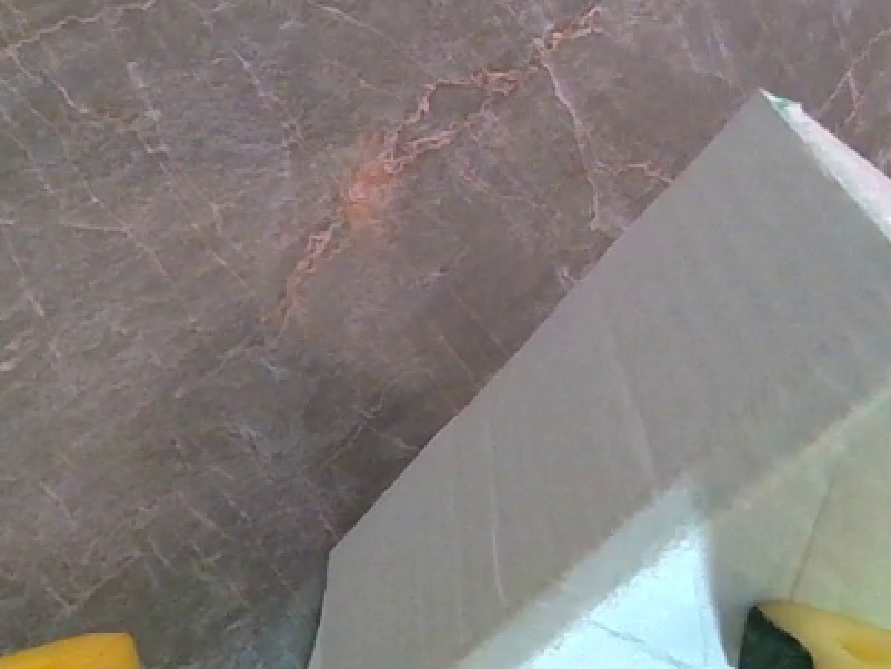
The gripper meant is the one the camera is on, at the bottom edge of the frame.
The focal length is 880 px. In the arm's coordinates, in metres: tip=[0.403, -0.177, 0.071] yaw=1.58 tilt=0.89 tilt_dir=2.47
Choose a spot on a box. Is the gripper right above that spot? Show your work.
Box: at (663, 436)
Spot straight below the gripper: (220, 606)
Error right in the image ≈ 0.017 m
Error up in the image ≈ 0.022 m
Image right, in the arm's axes = (cos(yaw), sin(yaw)) = (cos(1.58), sin(1.58)) = (-0.009, 1.000)
Image up, in the arm's axes = (-sin(yaw), cos(yaw)) = (-1.000, -0.009)
Move = error right × image right + error up × image up = 0.017 × (-0.009, 1.000) + 0.022 × (-1.000, -0.009) = (-0.022, 0.017) m
Goal = tip + move = (0.403, -0.177) + (-0.022, 0.017) = (0.381, -0.160) m
Distance to move = √((-0.022)² + 0.017²) = 0.028 m
Lined up (within 0.02 m)? 0.028 ≥ 0.02, so no
